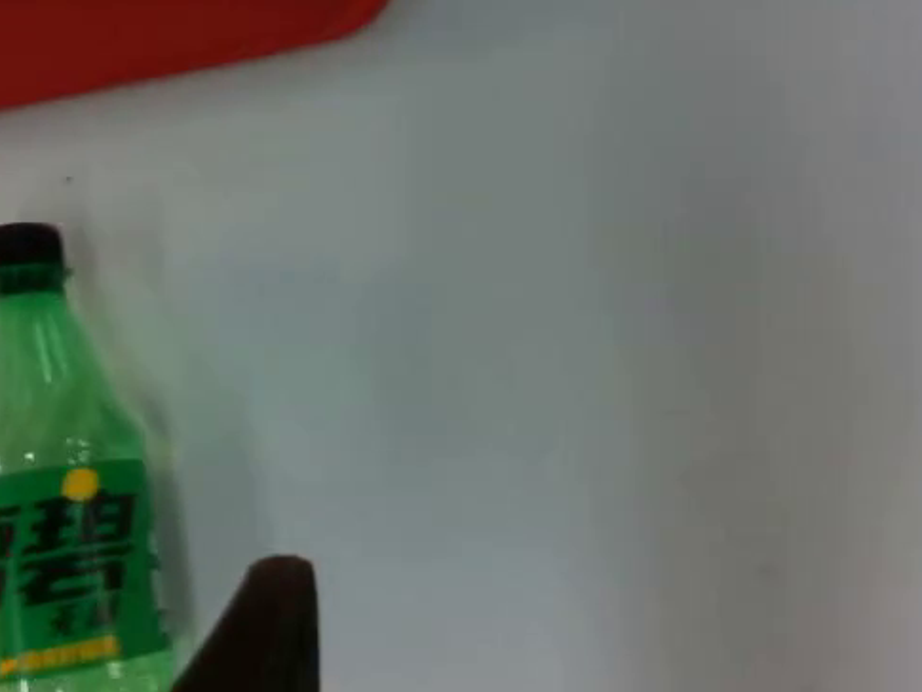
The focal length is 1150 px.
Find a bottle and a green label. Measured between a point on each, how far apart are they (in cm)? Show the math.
Bottle: at (52, 500), depth ~ 35.7 cm
Green label: at (56, 550), depth ~ 35.4 cm
Difference across the image ~ 1.5 cm
Depth difference = 35.7 - 35.4 = 0.3 cm
Total distance = sqrt(difference across the image**2 + depth difference**2) = sqrt(1.5**2 + 0.3**2) = 1.5 cm
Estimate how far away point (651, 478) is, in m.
0.384
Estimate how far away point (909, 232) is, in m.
0.387
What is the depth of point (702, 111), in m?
0.407
